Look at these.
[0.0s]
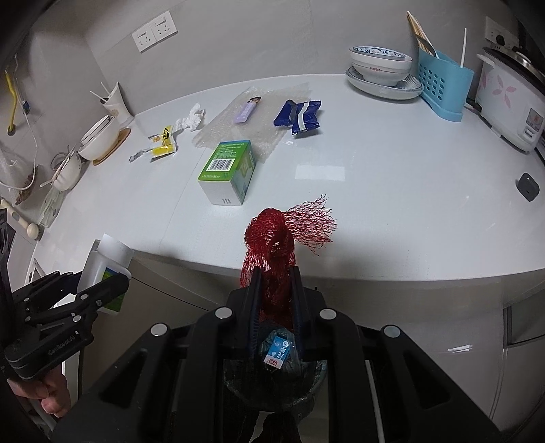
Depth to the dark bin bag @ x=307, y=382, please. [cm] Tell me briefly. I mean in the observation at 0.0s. That's 42.7cm.
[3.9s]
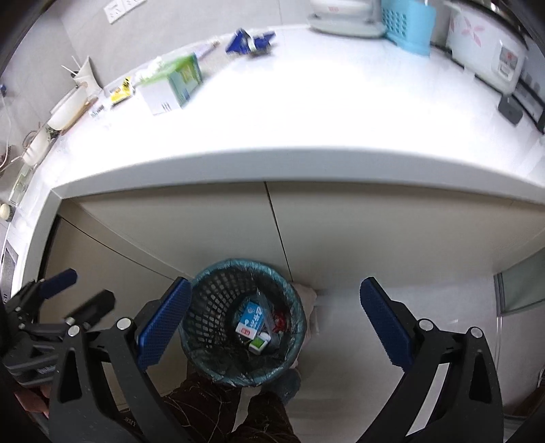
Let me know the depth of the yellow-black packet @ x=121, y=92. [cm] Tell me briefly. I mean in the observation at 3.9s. Somewhere near 27.7cm.
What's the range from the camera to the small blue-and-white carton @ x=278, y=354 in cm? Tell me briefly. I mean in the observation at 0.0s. Looks like 61.1cm.
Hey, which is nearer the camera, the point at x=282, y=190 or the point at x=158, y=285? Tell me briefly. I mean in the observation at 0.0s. The point at x=282, y=190, by the look of it.
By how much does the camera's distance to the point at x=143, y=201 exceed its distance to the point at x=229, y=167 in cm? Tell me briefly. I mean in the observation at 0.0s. It's 8.1cm farther away.
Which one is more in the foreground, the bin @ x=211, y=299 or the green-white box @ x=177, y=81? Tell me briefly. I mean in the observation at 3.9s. The green-white box is closer to the camera.
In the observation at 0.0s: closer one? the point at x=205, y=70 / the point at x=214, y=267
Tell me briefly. The point at x=214, y=267 is closest.
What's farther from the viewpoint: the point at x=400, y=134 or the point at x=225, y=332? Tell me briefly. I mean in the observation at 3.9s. The point at x=225, y=332 is more distant.
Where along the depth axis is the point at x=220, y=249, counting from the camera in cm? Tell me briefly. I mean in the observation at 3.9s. The point at x=220, y=249 sits about 43.3cm away.
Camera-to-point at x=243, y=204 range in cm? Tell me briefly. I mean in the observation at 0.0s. Looks like 26.7cm.
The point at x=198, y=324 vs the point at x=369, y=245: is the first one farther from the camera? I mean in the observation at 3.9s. Yes
